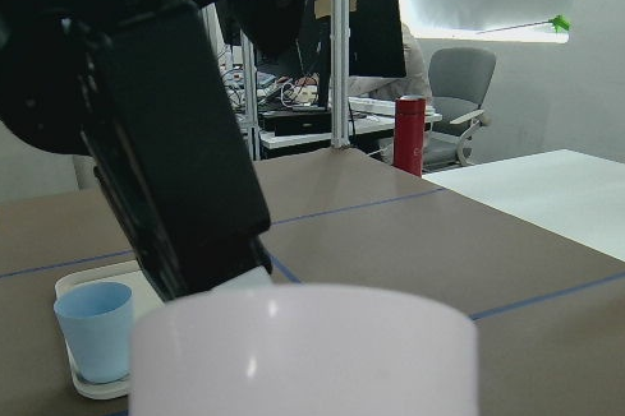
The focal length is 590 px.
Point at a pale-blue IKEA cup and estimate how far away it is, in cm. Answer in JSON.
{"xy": [106, 318], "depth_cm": 57.0}
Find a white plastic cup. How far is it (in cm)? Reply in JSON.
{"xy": [304, 415], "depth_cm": 12.1}
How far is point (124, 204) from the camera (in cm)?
22.4
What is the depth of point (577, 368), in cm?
57.0
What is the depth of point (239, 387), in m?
0.123
